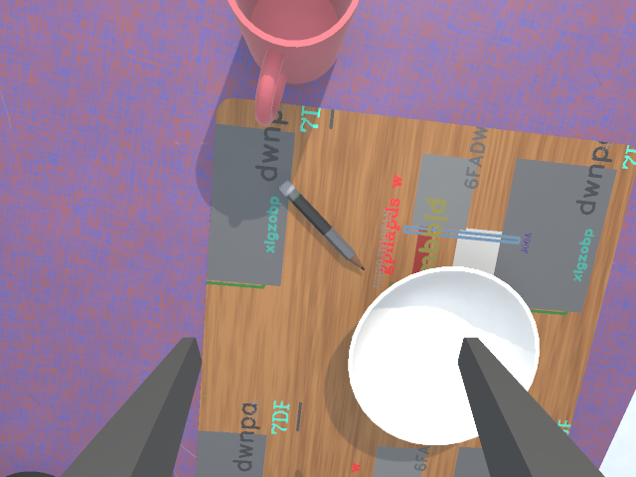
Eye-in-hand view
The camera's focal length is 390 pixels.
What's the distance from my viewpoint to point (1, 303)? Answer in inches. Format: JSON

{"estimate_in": 12.3}

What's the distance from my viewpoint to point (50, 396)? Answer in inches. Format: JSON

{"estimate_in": 12.9}

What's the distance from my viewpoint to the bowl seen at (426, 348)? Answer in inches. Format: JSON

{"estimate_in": 13.0}

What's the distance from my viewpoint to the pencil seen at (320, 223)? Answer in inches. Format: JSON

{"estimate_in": 11.8}

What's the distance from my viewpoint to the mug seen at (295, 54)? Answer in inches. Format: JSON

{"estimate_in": 8.2}

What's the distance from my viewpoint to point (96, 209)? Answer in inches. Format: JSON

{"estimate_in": 11.9}

